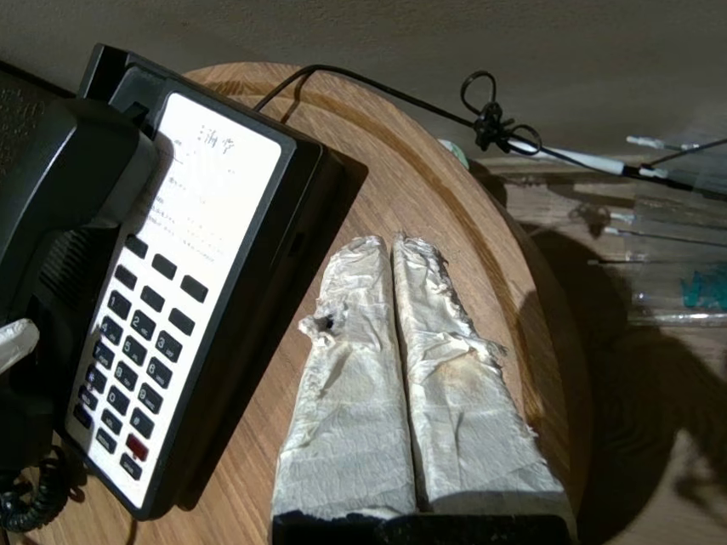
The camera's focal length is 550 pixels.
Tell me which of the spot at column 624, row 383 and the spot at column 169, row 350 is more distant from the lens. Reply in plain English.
Ranking the spot at column 624, row 383 and the spot at column 169, row 350 by depth, the farther comes out as the spot at column 624, row 383.
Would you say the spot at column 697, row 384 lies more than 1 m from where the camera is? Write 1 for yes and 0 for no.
0
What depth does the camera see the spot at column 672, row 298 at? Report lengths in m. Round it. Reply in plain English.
Seen from the camera, the spot at column 672, row 298 lies at a depth of 0.67 m.
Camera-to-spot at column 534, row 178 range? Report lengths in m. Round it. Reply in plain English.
The scene depth at the spot at column 534, row 178 is 0.78 m.
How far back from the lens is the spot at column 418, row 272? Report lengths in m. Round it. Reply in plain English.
The spot at column 418, row 272 lies at roughly 0.11 m from the camera.
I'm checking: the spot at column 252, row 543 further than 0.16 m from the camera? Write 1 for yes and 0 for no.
1
